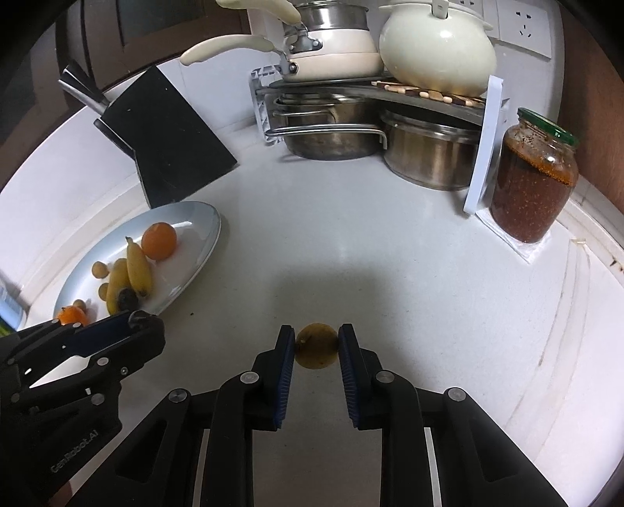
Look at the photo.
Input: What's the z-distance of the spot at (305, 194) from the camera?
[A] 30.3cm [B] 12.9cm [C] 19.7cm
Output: A
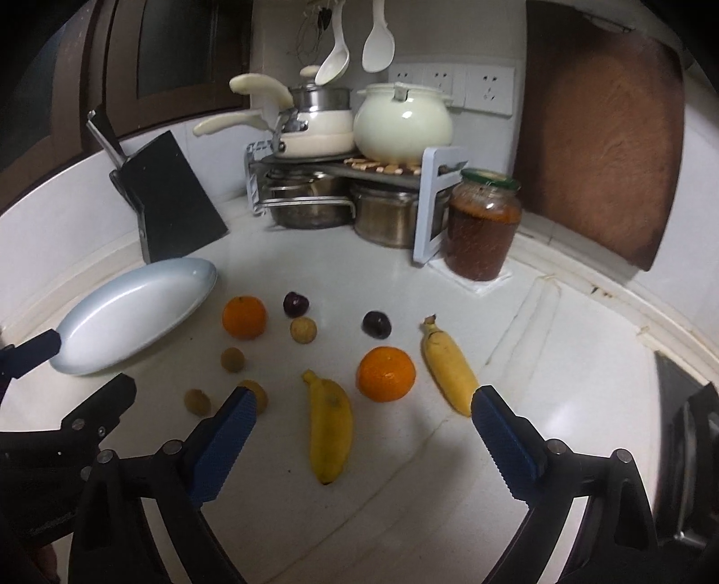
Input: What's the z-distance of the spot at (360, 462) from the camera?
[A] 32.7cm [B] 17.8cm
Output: B
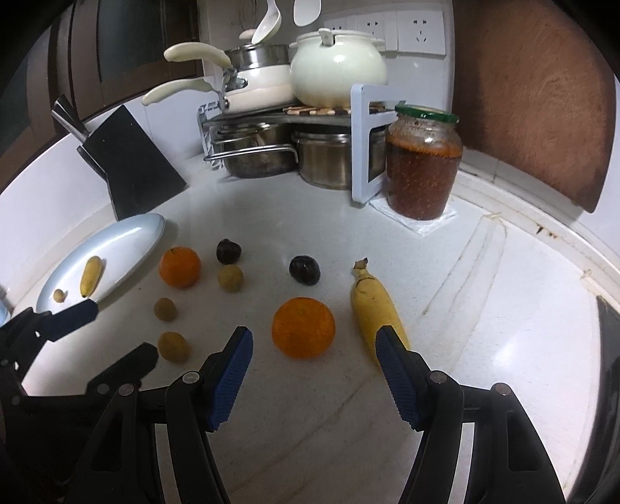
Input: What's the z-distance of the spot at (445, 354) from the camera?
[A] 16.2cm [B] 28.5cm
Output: A
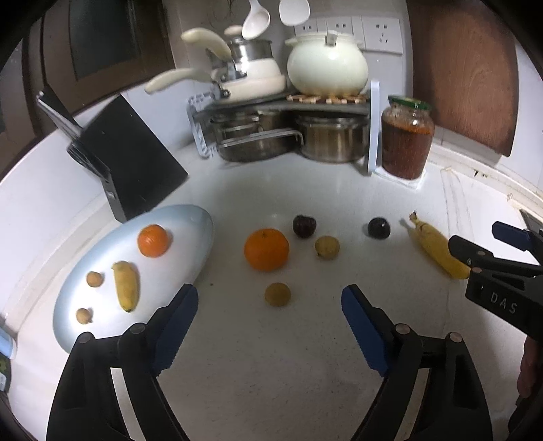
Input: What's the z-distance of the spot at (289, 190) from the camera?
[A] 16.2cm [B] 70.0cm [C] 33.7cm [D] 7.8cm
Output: C
